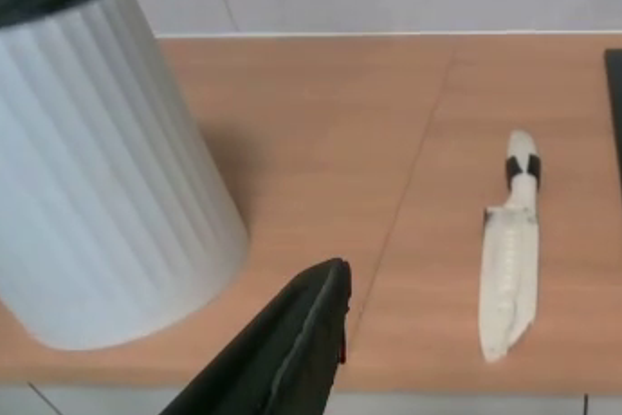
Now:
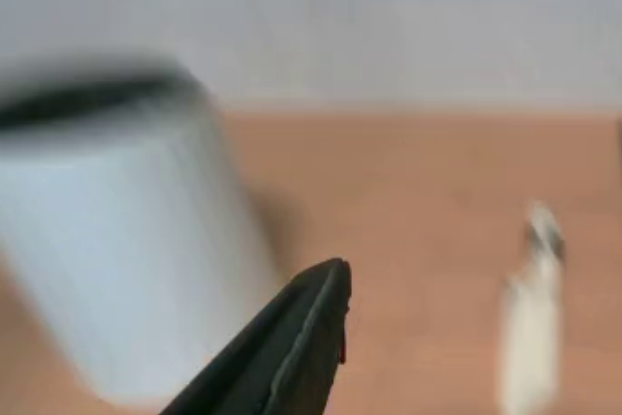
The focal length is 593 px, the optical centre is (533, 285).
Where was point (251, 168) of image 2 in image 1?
[204, 99]
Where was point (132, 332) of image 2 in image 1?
[70, 271]
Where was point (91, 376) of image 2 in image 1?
[30, 321]
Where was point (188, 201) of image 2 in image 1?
[119, 119]
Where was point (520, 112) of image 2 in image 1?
[494, 34]
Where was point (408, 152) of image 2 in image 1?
[374, 78]
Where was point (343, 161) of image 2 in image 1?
[304, 89]
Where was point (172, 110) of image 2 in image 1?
[88, 10]
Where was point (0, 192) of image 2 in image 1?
out of view
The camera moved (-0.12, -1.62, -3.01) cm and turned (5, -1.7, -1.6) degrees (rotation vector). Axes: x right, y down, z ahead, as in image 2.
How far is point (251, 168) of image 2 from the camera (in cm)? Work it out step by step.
Same point in image 1: (204, 99)
Lens distortion: small
Without the rotation = (204, 99) rotated by (-5, 1.7, 1.6) degrees = (238, 148)
Parallax in y = 148 − 168 = -20 px
Pixels from centre = 148 − 285 = -137 px
Depth = (focal length × move down − pixels from centre × move ahead) ÷ parallax = (593 × (-1.62) − (-137) × (-3.01)) ÷ (-20) = (-960.66 − 412.37) ÷ (-20) = -1373.03 ÷ (-20) = 68.7 cm
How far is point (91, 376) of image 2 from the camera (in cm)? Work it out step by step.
Same point in image 1: (30, 321)
Lens distortion: too large to triangulate
Depth by eye ≈ 40.8 cm
